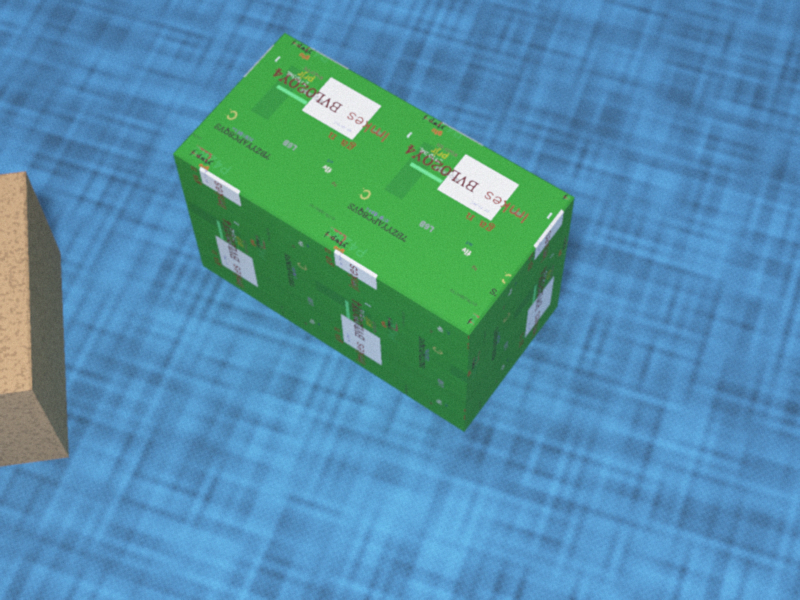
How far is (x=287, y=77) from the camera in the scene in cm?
52.0

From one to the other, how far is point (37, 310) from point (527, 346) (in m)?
0.17

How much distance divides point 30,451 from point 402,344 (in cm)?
13.6

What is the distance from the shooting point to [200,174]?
0.51m

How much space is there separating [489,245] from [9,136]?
224 mm

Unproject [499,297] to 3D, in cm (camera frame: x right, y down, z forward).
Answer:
(3.2, -0.1, 48.0)

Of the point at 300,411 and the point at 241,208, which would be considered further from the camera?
the point at 300,411

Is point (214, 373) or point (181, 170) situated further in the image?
point (214, 373)

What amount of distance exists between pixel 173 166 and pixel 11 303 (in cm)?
11.6

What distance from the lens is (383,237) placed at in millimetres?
489

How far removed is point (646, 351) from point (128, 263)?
19.7cm

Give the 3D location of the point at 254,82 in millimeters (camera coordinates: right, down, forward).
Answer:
(-50, -74, 519)

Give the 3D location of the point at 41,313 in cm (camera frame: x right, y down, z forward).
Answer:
(-12.3, 0.5, 52.2)

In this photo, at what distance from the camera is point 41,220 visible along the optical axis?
54.6 cm

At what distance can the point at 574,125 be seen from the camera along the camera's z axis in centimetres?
60.2

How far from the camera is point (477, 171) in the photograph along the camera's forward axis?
1.642 feet

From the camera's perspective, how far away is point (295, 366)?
554mm

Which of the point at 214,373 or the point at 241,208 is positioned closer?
the point at 241,208

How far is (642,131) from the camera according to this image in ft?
1.97

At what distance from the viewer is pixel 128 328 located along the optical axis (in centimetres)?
56.3

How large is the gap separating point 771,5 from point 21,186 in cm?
31.5
